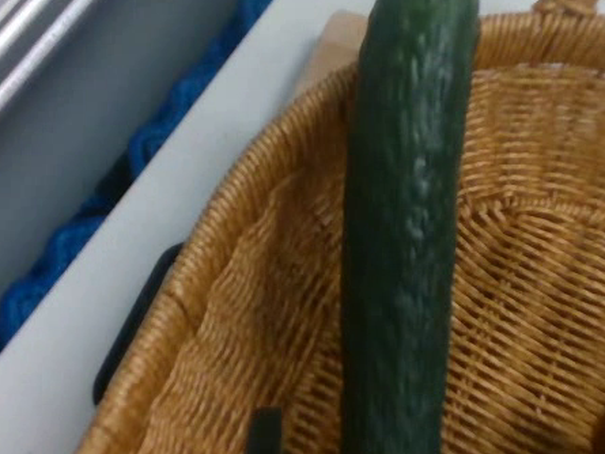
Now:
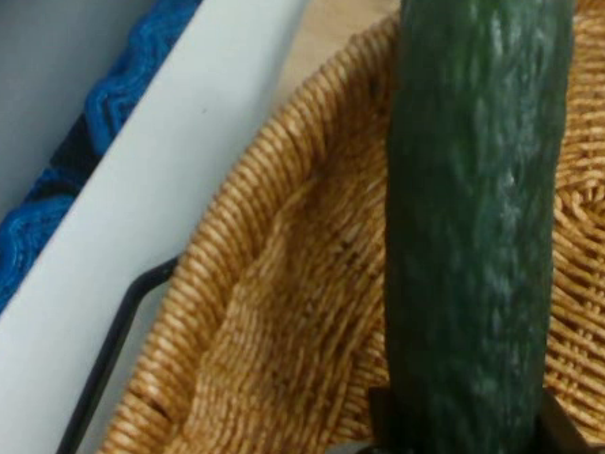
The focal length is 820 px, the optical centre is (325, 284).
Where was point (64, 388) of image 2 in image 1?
[103, 335]
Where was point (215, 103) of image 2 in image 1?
[232, 134]
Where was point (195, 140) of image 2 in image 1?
[215, 159]
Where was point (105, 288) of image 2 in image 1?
[139, 264]
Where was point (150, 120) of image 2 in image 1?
[182, 143]
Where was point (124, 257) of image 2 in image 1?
[155, 242]
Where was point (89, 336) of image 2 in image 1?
[124, 298]
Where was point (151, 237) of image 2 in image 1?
[177, 228]
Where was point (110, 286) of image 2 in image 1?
[143, 262]
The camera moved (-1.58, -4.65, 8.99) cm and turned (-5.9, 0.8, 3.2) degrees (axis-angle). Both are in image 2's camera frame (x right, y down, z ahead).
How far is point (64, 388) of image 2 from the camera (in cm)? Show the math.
Same point in image 1: (103, 335)
Lens distortion: small
Corrected for the turn = (103, 335) rotated by (5.9, -0.8, -3.2) degrees = (92, 263)
Disparity in y = 263 - 388 = -125 px
Pixels from centre = 263 - 284 = -21 px
Depth = (focal length * move down - pixels from centre * move ahead) / disparity = (820 * (-4.65) - (-21) * 8.99) / (-125) = (-3813 - (-188.79)) / (-125) = -3624.21 / (-125) = 29.0 cm
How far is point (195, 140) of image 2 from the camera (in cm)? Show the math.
Same point in image 1: (215, 159)
Lens distortion: small
Corrected for the turn = (215, 159) rotated by (5.9, -0.8, -3.2) degrees = (192, 77)
Disparity in y = 77 - 140 = -63 px
Pixels from centre = 77 - 284 = -207 px
Depth = (focal length * move down - pixels from centre * move ahead) / disparity = (820 * (-4.65) - (-207) * 8.99) / (-63) = (-3813 - (-1860.93)) / (-63) = -1952.07 / (-63) = 31.0 cm
